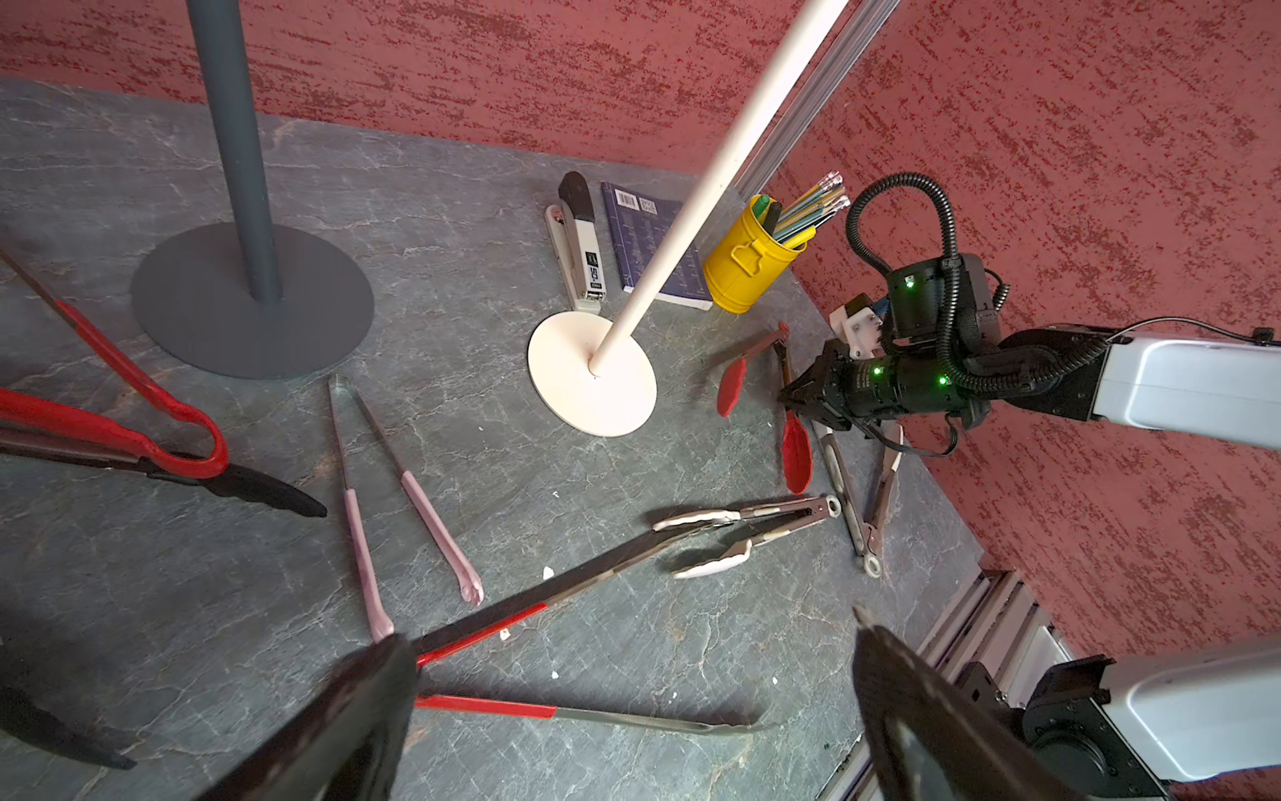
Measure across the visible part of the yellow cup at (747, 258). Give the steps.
Physical span ~ 8.3 cm
Edges: (725, 237), (772, 282)
Apparent span = sqrt((772 - 725)**2 + (282 - 237)**2) = 65 px
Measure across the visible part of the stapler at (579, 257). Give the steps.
Physical span ~ 14.4 cm
Edges: (561, 182), (593, 313)
Apparent span = sqrt((593 - 561)**2 + (313 - 182)**2) = 135 px
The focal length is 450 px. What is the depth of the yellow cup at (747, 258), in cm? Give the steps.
Distance = focal length * physical span / apparent span = 450 * 8.3 / 65 = 57.5 cm
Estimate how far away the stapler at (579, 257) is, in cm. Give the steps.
Distance = focal length * physical span / apparent span = 450 * 14.4 / 135 = 48.0 cm
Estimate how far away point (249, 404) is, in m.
0.302
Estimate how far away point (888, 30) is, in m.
0.662
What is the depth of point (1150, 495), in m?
0.533
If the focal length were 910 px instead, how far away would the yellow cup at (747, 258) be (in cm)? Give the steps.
Distance = focal length * physical span / apparent span = 910 * 8.3 / 65 = 116.2 cm
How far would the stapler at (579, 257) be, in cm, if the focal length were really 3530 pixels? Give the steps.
Distance = focal length * physical span / apparent span = 3530 * 14.4 / 135 = 376.5 cm
